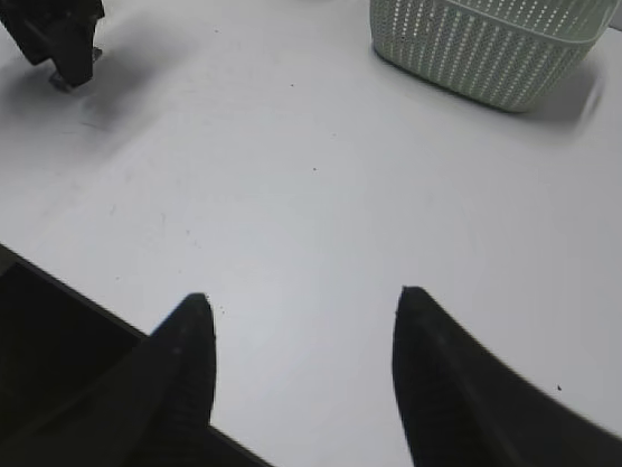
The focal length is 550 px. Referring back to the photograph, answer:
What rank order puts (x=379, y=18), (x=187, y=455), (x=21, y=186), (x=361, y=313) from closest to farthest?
1. (x=187, y=455)
2. (x=361, y=313)
3. (x=21, y=186)
4. (x=379, y=18)

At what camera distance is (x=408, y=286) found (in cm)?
38.4

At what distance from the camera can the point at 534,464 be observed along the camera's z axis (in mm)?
63

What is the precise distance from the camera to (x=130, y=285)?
37.1cm

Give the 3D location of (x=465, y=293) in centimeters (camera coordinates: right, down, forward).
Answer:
(10.8, 4.2, 38.4)

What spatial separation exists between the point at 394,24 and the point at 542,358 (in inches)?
12.10

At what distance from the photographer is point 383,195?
0.431 metres

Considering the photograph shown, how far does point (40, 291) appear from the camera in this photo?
1122 millimetres

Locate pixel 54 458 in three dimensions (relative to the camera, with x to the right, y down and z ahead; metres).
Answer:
(-0.029, 0.025, 0.063)

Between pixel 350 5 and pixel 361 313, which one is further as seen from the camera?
pixel 350 5

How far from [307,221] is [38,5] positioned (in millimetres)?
253

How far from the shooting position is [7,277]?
1.132 metres

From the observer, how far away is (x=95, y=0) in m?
0.423

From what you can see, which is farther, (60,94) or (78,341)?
(78,341)

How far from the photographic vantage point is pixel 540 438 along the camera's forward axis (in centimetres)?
6.9

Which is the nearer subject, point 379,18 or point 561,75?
point 561,75

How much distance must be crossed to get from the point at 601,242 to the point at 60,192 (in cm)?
40.8

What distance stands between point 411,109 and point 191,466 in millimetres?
436

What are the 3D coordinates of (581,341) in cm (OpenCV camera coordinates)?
(18.0, 7.1, 37.0)

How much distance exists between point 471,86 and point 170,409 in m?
0.466

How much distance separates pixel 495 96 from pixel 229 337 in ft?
1.037

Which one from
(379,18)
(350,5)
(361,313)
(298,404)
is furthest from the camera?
(350,5)

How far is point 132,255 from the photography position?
0.384m
